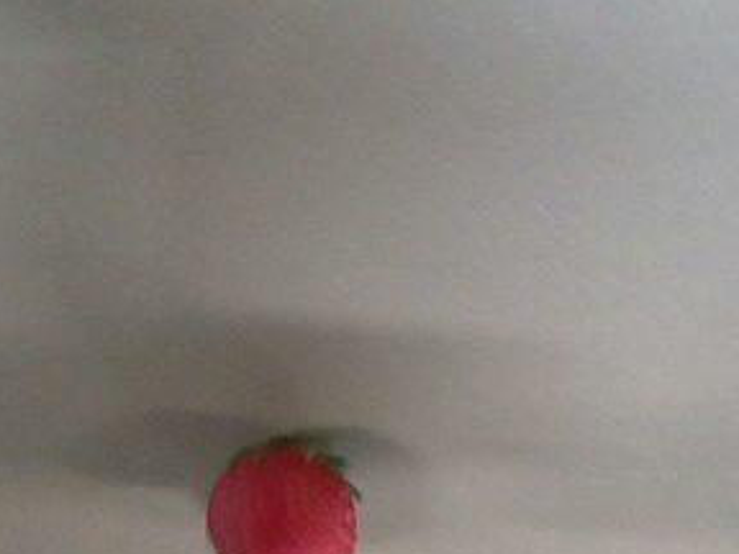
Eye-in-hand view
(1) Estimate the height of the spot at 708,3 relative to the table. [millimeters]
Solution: 0
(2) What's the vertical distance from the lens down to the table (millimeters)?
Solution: 186
